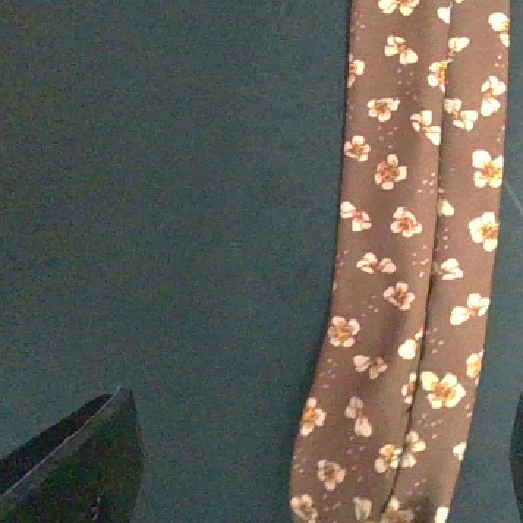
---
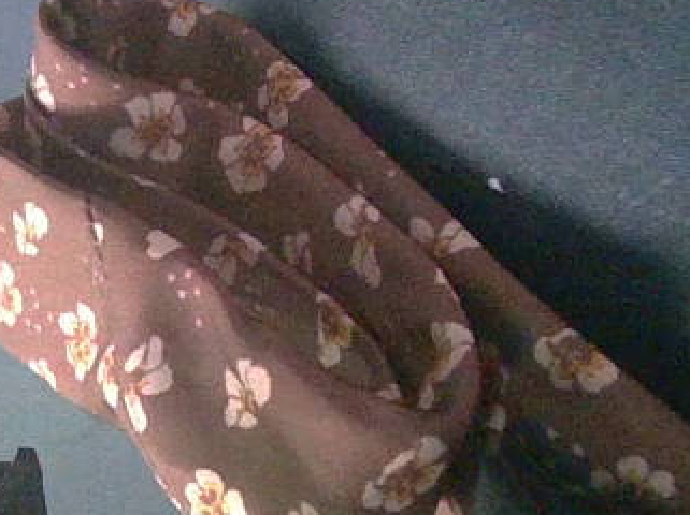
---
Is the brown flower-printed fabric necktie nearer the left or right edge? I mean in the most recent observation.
left
